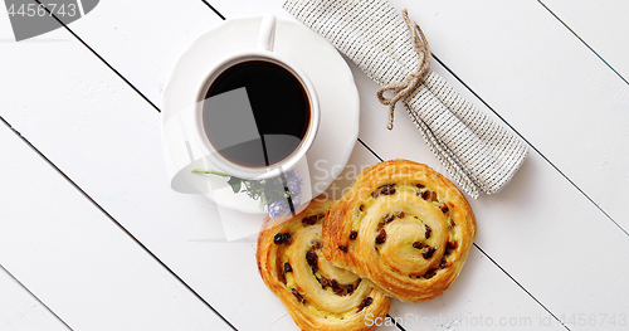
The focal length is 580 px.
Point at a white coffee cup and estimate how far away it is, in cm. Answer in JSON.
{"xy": [264, 57], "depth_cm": 40.8}
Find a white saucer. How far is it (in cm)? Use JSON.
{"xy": [302, 57], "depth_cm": 45.5}
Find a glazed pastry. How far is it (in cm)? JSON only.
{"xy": [401, 229], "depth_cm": 46.1}
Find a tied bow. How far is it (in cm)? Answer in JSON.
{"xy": [413, 76], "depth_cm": 46.8}
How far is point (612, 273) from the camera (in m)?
0.518
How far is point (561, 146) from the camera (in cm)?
50.9
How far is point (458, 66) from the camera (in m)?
0.500
